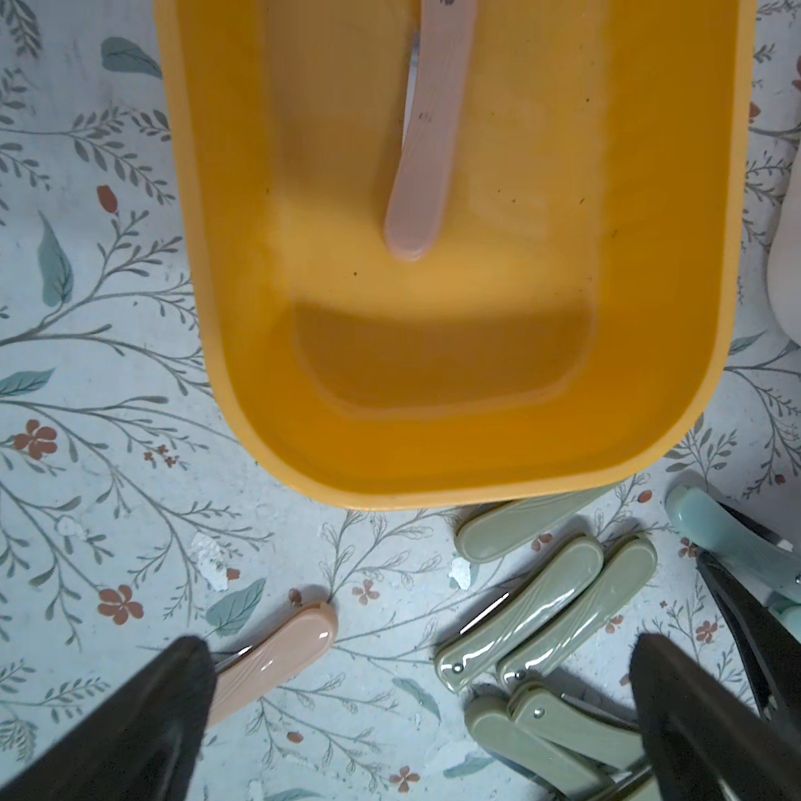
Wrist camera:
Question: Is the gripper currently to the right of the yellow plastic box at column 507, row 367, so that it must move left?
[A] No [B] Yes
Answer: [A] No

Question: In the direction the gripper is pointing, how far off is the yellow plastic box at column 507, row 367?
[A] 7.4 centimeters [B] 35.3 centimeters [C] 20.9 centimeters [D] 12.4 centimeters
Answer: [D] 12.4 centimeters

